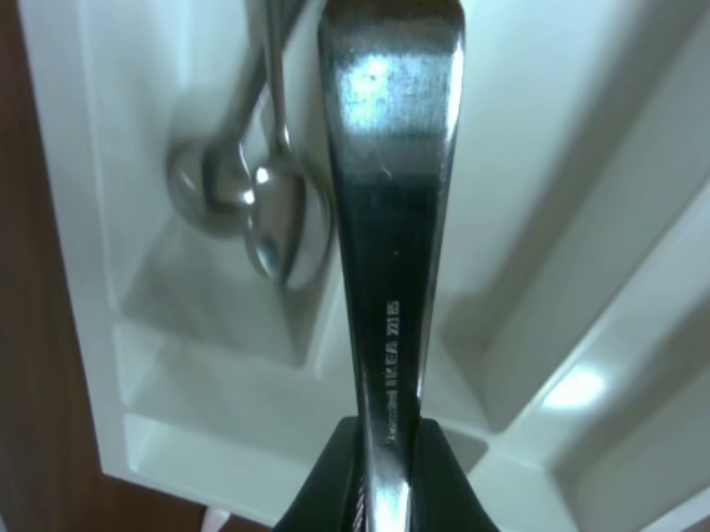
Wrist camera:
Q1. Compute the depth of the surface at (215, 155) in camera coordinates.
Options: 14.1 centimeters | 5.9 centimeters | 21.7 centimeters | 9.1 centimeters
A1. 21.7 centimeters

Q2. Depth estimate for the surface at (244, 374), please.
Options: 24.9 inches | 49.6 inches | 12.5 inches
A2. 12.5 inches

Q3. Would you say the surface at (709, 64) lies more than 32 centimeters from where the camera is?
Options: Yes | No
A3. No

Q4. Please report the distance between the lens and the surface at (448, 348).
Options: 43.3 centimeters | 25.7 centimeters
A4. 25.7 centimeters

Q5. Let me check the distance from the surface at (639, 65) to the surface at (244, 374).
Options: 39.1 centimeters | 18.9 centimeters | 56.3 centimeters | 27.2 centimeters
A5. 27.2 centimeters

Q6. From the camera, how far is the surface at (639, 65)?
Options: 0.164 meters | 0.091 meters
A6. 0.164 meters

